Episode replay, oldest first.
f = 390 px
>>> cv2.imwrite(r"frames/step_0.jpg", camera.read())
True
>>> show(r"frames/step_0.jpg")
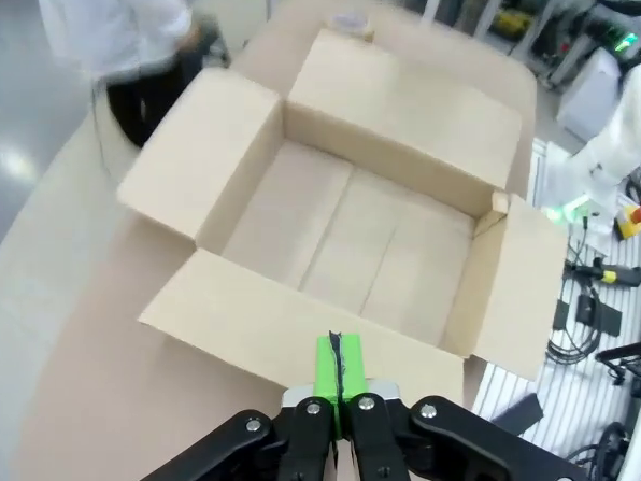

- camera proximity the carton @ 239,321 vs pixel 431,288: the carton @ 239,321
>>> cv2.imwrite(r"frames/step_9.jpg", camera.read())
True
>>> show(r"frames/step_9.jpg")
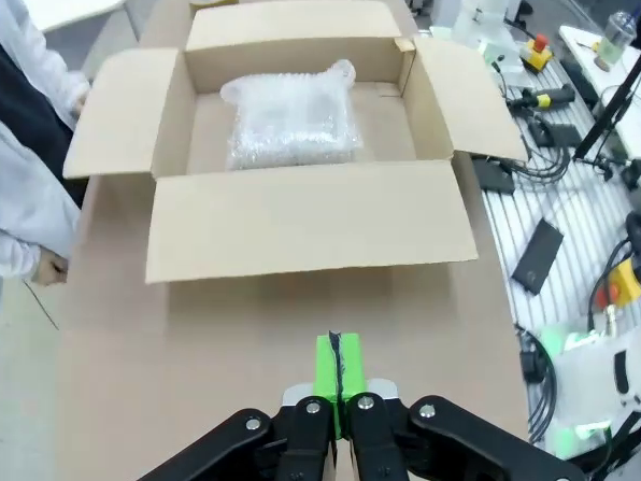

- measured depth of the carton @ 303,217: 396 mm
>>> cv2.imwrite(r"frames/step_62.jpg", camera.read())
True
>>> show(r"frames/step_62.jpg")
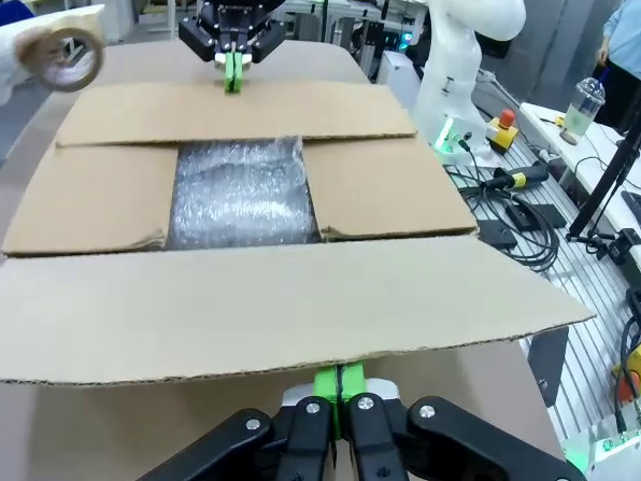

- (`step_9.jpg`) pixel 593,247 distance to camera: 666 mm
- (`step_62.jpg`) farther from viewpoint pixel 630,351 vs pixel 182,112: pixel 630,351
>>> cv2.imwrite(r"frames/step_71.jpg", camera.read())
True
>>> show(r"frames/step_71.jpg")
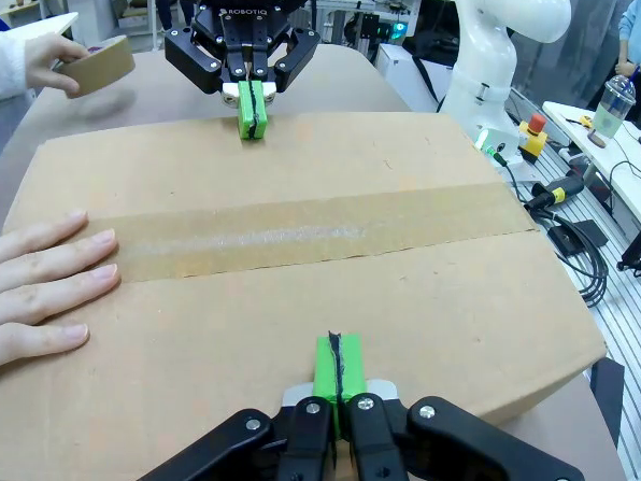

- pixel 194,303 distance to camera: 178 mm
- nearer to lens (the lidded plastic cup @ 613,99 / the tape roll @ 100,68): the tape roll
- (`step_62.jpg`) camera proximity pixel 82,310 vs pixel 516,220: pixel 82,310
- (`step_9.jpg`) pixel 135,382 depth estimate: 407 mm
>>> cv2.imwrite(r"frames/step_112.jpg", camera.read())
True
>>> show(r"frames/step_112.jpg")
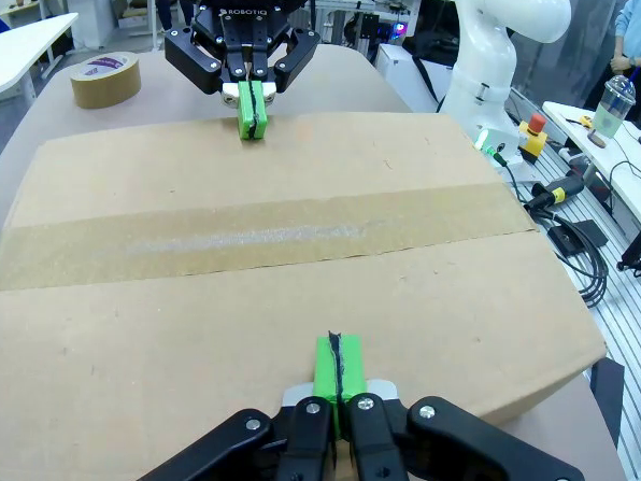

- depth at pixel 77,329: 156 mm
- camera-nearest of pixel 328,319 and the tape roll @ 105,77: pixel 328,319
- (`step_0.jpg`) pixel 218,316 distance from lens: 369 mm
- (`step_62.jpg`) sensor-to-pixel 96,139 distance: 297 mm
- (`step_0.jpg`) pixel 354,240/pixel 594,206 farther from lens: pixel 594,206
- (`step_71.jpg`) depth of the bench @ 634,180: 713 mm
